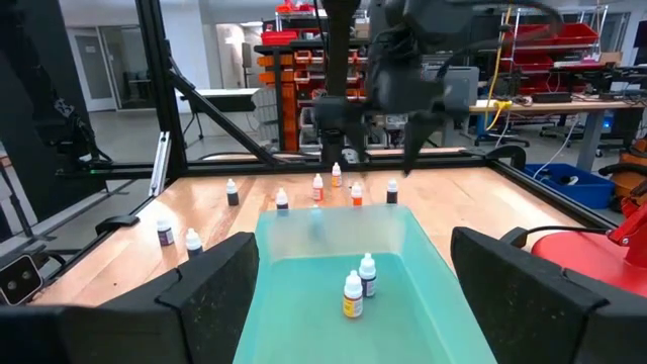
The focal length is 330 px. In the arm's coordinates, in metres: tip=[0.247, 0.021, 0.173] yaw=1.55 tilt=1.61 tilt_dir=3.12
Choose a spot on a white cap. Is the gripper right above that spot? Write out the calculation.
White cap: pixel (354, 282)
Going straight down, the gripper lands: below the image
Gap right in the image ≈ 0.010 m
Gap up in the image ≈ 0.170 m
Image right, in the arm's axes = (cos(yaw), sin(yaw)) = (cos(1.55), sin(1.55)) = (0.021, 1.000)
Image up, in the arm's axes = (-sin(yaw), cos(yaw)) = (-1.000, 0.021)
Move = gap right · image right + gap up · image up = 0.010 · (0.021, 1.000) + 0.170 · (-1.000, 0.021) = (-0.170, 0.014) m
Goal = tip + move = (0.247, 0.021) + (-0.170, 0.014) = (0.077, 0.035) m
Length of the move = √((-0.170)² + 0.014²) = 0.171 m
Lined up (within 0.02 m)? 0.171 ≥ 0.02, so no
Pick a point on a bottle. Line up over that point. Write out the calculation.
Bottle: pixel (354, 304)
Going straight down, the gripper lands: below the image
Gap right in the image ≈ 0.011 m
Gap up in the image ≈ 0.167 m
Image right, in the arm's axes = (cos(yaw), sin(yaw)) = (cos(1.55), sin(1.55)) = (0.021, 1.000)
Image up, in the arm's axes = (-sin(yaw), cos(yaw)) = (-1.000, 0.021)
Move = gap right · image right + gap up · image up = 0.011 · (0.021, 1.000) + 0.167 · (-1.000, 0.021) = (-0.167, 0.015) m
Goal = tip + move = (0.247, 0.021) + (-0.167, 0.015) = (0.080, 0.036) m
Length of the move = √((-0.167)² + 0.015²) = 0.168 m
Lined up already (within 0.02 m)? 0.168 ≥ 0.02, so no
